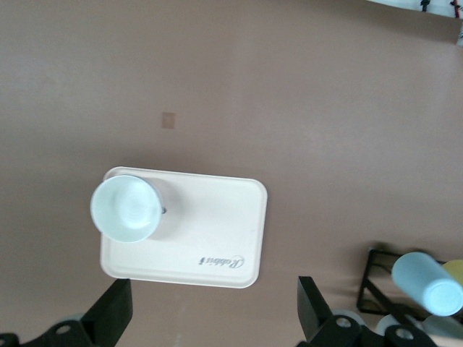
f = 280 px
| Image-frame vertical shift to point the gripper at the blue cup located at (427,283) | Down |
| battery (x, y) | Not in frame |
